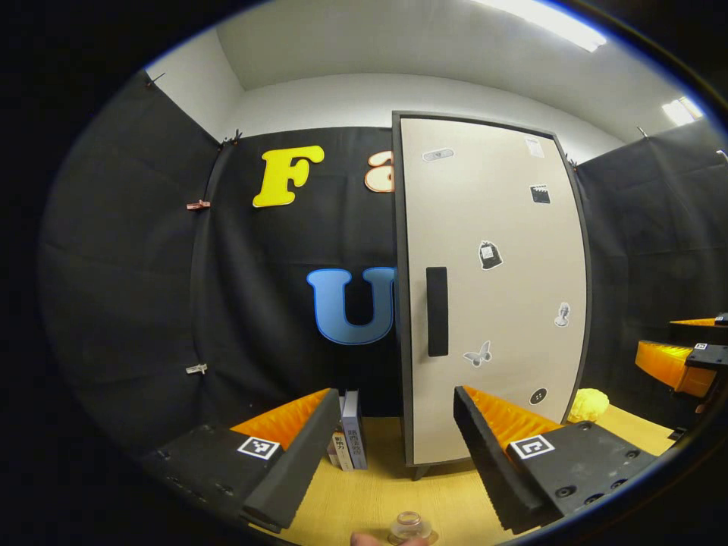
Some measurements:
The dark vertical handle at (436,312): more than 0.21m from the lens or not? Yes.
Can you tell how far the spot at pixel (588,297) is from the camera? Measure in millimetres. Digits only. 308
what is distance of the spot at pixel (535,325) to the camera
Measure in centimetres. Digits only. 31.8
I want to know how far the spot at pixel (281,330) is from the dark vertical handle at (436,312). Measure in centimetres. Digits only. 63.0
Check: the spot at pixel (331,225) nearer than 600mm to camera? No.
